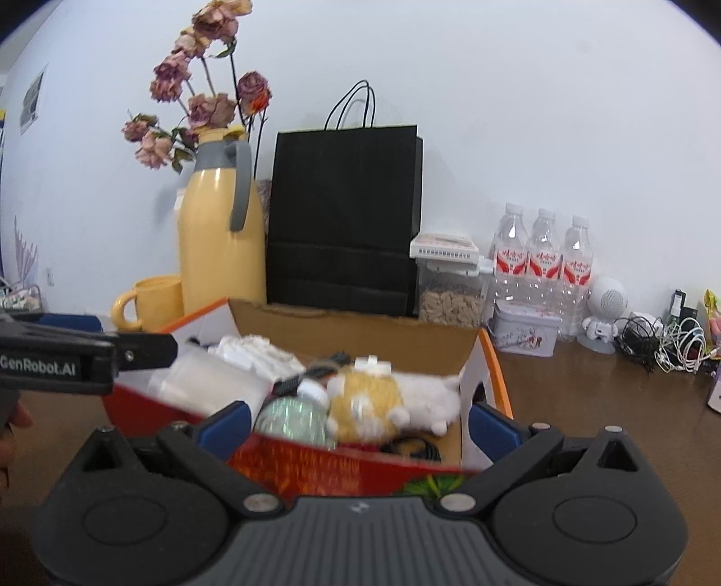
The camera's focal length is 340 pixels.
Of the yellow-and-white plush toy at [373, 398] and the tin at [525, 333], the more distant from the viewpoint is the tin.
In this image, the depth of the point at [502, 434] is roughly 4.1 inches.
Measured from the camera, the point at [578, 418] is 12.3 inches away.
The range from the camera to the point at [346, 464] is 6.8 inches.
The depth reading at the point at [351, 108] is 21.6 inches.
